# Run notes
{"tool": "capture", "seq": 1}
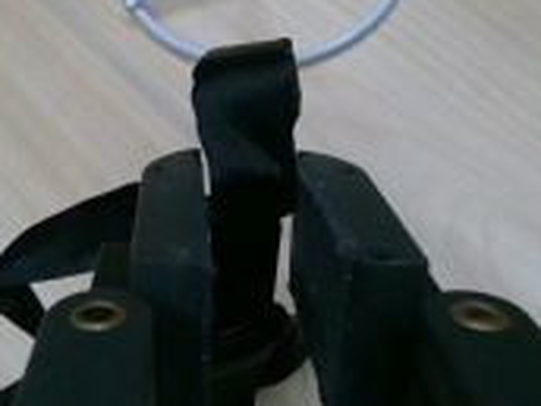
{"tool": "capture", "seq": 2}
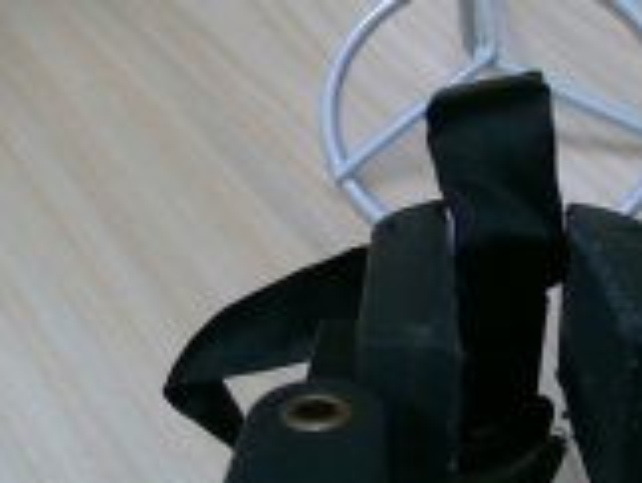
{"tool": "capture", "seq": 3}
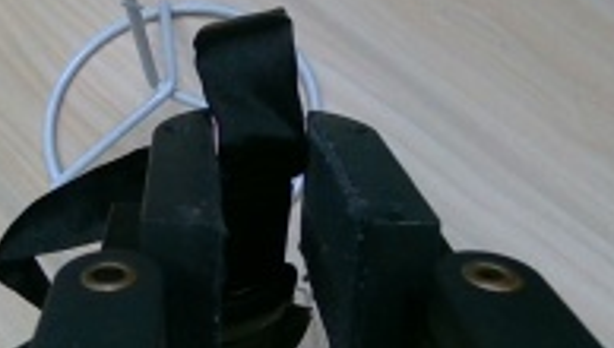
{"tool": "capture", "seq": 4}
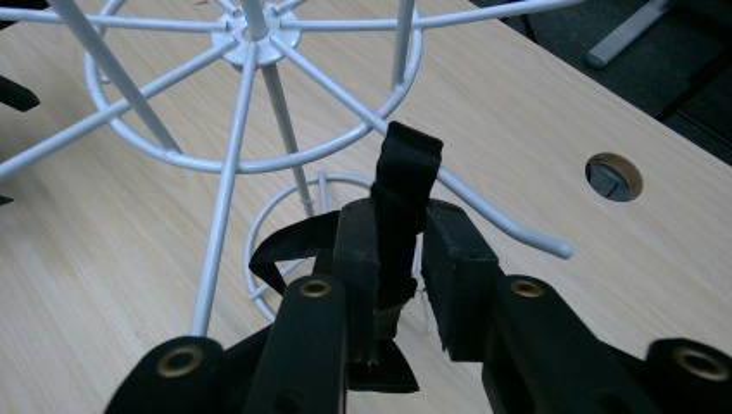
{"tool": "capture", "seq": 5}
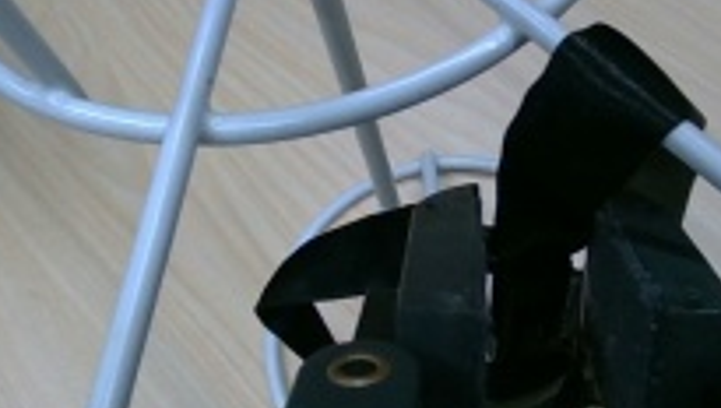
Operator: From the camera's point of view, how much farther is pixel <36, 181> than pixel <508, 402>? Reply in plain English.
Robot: Just about 0.230 m.
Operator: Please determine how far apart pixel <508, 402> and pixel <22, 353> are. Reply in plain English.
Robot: Roughly 0.246 m in a straight line.
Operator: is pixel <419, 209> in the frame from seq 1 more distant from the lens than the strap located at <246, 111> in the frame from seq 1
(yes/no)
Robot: yes
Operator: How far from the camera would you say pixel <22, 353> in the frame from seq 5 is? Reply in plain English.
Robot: About 0.310 m from the camera.
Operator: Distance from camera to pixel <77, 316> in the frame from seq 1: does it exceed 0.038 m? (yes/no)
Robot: yes
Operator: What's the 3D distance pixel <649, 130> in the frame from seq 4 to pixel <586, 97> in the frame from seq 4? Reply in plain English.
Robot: Estimated: 0.063 m.
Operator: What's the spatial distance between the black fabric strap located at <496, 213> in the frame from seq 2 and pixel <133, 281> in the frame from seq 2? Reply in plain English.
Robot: Close to 0.249 m.
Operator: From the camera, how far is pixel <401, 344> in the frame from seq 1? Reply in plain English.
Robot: About 0.080 m from the camera.
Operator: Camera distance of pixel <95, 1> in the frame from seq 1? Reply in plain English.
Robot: 0.309 m, roughly.
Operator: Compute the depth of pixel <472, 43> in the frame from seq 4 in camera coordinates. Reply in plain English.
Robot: Close to 0.390 m.
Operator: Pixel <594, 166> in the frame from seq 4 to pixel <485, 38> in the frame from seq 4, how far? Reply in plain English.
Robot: Looks like 0.170 m.
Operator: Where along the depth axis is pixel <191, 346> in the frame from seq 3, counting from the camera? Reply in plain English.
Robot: Its depth is about 0.079 m.
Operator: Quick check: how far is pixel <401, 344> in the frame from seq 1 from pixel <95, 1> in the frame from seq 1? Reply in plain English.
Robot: Best guess: 0.271 m.
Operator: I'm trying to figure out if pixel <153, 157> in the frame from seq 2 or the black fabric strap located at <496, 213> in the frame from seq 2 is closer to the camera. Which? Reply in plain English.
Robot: The black fabric strap located at <496, 213> in the frame from seq 2.
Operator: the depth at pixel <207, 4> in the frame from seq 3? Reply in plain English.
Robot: 0.356 m, roughly.
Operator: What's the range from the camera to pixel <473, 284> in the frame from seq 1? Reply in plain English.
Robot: Estimated at 0.261 m.
